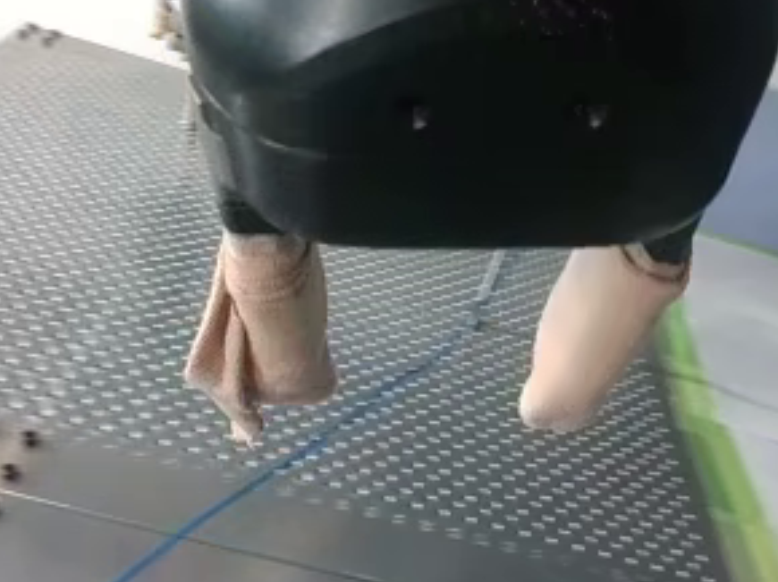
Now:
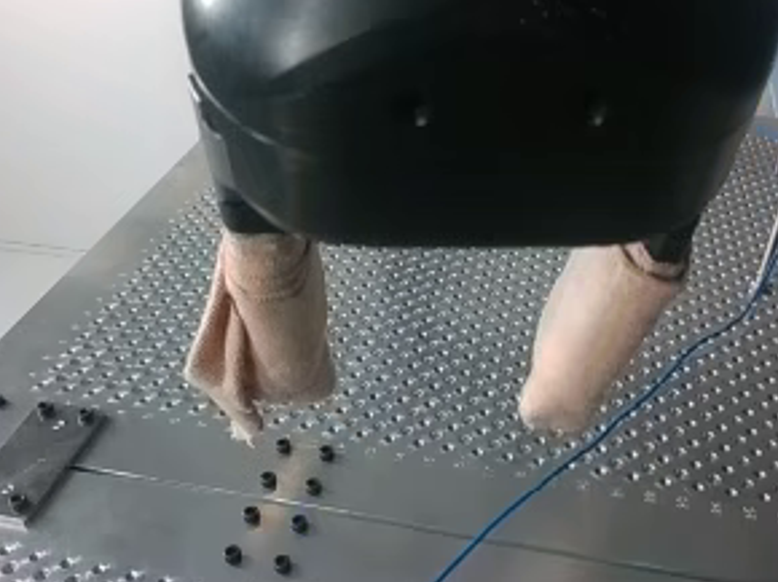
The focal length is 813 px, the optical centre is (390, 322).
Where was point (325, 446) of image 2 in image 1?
[30, 431]
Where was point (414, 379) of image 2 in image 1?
[140, 371]
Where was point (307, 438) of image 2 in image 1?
[11, 420]
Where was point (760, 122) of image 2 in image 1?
hidden
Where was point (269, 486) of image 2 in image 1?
out of view
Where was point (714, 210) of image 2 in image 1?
hidden
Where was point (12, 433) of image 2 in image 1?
out of view
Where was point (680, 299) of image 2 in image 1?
[405, 324]
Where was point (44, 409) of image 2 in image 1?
out of view
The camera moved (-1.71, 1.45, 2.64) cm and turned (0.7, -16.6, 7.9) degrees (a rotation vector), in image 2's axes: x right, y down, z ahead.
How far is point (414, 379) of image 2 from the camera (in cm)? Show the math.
Match in image 1: (140, 371)
Lens distortion: small
Without the rotation = (140, 371) rotated by (-0.7, 16.6, -7.9) degrees = (391, 395)
Shift in x = 391 − 414 = -23 px
Pixels from centre = 391 − 390 = 1 px
Depth = (focal length × move right − pixels from centre × move ahead) / shift = (813 × (-1.71) − 1 × 2.64) / (-23) = (-1390.23 − 2.64) / (-23) = -1392.87 / (-23) = 60.6 cm
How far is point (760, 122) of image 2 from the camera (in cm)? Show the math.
Match in image 1: hidden, so can't triangulate
Depth by eye ≈ 98.2 cm
